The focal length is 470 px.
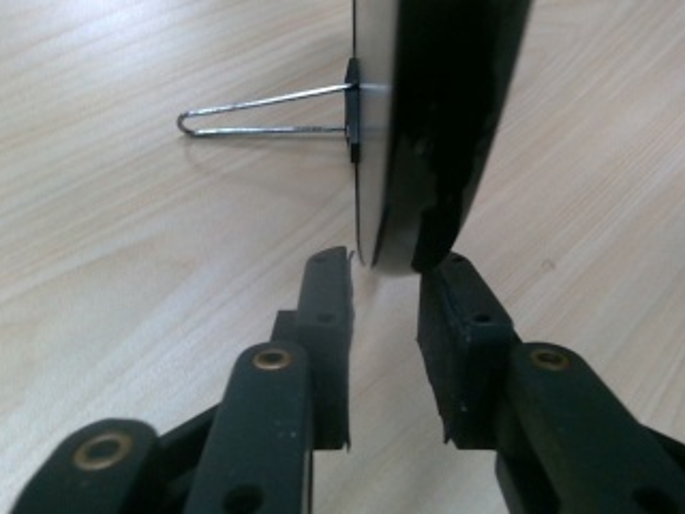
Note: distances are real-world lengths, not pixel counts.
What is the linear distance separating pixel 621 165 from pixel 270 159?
0.578 feet

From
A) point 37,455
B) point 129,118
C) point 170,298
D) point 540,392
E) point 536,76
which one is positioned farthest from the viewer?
point 536,76

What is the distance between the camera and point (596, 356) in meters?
0.185

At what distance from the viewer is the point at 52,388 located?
0.474 ft

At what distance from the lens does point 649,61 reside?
0.910 feet

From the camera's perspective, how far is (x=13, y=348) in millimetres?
147

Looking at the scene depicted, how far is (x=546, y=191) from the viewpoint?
218 millimetres

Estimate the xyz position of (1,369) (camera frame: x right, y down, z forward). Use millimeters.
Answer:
(-107, 35, 144)

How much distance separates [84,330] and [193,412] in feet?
0.150

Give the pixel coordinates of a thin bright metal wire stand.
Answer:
[262, 131]

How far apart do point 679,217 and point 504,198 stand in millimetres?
93

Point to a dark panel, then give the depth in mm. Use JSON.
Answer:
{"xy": [437, 118], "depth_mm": 49}

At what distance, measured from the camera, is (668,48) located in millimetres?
287

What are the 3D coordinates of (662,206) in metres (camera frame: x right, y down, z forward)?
(0.158, -0.025, 0.228)

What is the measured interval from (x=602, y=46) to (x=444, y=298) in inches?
10.71

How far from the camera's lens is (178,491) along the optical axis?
60 mm

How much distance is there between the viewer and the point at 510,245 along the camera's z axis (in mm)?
201

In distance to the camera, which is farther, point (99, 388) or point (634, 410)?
point (634, 410)

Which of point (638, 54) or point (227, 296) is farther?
point (638, 54)
